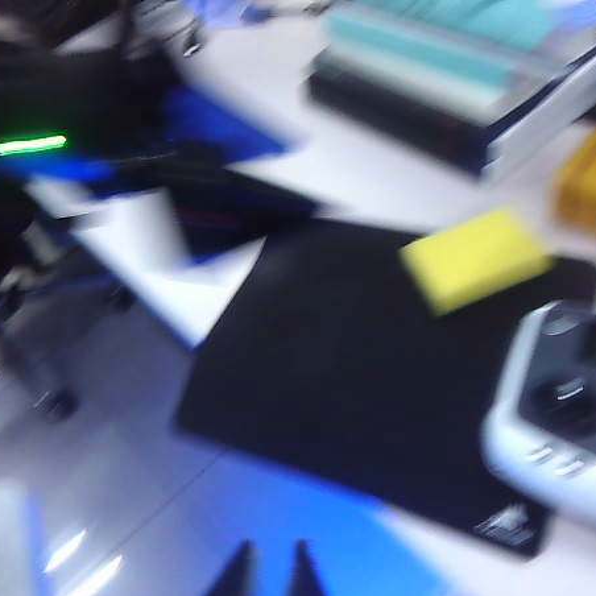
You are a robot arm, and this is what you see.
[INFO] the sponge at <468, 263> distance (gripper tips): 438 millimeters
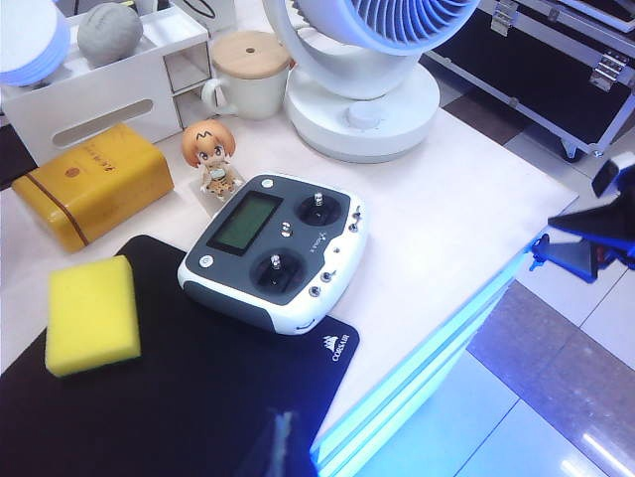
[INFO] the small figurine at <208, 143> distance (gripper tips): 414 millimeters
